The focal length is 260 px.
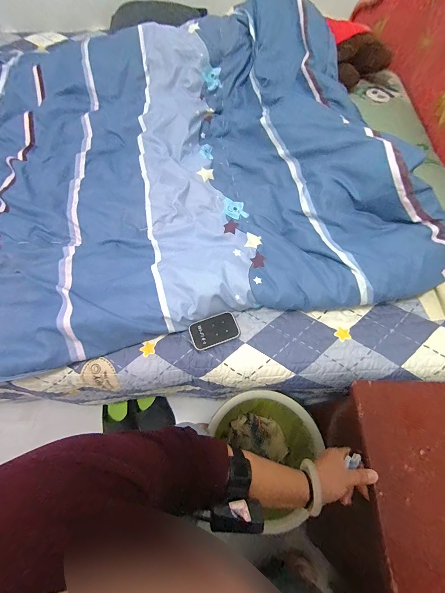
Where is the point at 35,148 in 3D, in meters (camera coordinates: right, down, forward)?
(-0.551, -0.436, 0.764)

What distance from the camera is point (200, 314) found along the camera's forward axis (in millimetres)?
525

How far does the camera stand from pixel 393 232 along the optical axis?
53.1cm

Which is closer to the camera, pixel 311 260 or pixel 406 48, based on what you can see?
pixel 311 260

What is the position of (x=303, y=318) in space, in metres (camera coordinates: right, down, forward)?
(0.172, 0.047, 0.555)

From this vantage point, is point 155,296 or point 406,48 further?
point 406,48

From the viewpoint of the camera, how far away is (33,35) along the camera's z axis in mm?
1143

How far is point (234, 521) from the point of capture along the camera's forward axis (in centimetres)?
34.5

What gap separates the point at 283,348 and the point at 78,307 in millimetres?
404

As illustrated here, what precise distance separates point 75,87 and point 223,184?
632 millimetres

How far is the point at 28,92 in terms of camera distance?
86.5 cm

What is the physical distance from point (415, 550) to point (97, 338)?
0.61 meters

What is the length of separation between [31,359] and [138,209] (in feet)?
1.35

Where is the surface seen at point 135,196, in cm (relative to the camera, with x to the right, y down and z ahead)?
(-23.2, -26.6, 68.8)

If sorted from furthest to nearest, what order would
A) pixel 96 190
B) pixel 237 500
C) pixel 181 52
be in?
pixel 181 52 → pixel 96 190 → pixel 237 500

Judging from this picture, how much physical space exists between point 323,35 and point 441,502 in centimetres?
111.3

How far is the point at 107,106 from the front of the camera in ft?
2.79

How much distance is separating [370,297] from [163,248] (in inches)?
17.86

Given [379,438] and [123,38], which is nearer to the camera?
[379,438]

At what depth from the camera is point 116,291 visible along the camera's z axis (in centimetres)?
53.4

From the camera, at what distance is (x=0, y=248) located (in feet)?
1.96

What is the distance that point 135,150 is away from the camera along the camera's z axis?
76.3 cm

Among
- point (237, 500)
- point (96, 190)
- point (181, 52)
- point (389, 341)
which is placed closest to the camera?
point (237, 500)
